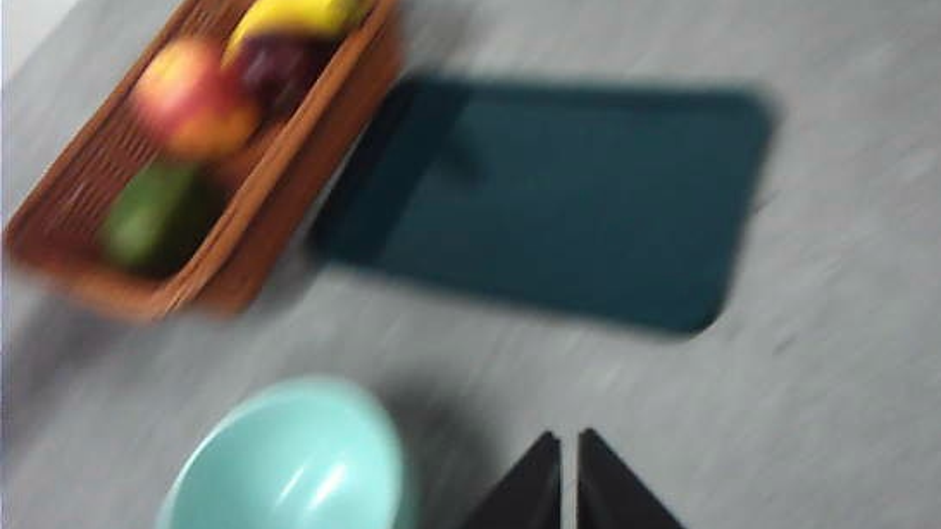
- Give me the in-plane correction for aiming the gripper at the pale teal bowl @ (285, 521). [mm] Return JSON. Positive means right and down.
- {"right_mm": -141, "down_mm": 187}
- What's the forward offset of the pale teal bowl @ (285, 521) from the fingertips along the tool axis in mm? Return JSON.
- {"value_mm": 215}
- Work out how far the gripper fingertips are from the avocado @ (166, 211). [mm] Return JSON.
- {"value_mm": 448}
